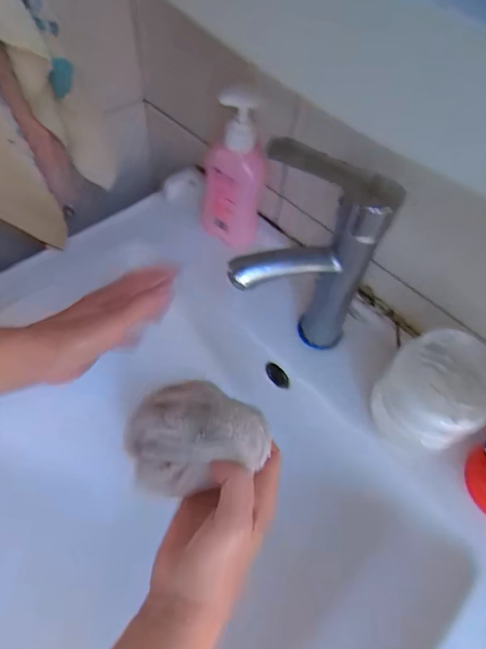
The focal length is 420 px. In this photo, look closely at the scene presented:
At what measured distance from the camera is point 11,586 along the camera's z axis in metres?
0.377

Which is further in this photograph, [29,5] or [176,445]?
[29,5]

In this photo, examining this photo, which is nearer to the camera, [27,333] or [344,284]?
[27,333]

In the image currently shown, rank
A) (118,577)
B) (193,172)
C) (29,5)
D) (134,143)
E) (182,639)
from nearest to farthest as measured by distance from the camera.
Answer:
(182,639), (29,5), (118,577), (193,172), (134,143)

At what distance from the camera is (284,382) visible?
0.459 metres

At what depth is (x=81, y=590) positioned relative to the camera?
397mm

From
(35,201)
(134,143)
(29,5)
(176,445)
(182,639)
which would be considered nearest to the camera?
(182,639)

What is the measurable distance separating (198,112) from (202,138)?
0.116 feet

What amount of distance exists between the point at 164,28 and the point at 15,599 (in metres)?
0.572

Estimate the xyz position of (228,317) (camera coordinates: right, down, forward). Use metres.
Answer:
(-0.017, -0.008, 0.486)

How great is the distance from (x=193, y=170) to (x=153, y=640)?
0.528 metres

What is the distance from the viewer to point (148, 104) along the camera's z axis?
57.6 cm

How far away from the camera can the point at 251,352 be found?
47.9cm

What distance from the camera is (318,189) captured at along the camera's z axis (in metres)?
0.449

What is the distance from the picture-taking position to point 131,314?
1.096 ft

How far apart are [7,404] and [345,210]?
1.197ft

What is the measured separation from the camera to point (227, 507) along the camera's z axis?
0.264m

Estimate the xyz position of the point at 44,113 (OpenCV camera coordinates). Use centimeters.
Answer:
(-20.0, -21.2, 42.6)

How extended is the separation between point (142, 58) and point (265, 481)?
0.499 meters

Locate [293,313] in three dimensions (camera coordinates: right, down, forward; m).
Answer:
(0.056, -0.012, 0.465)

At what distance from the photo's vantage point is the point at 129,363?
1.571 ft

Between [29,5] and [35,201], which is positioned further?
[35,201]

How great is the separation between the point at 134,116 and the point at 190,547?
0.567m
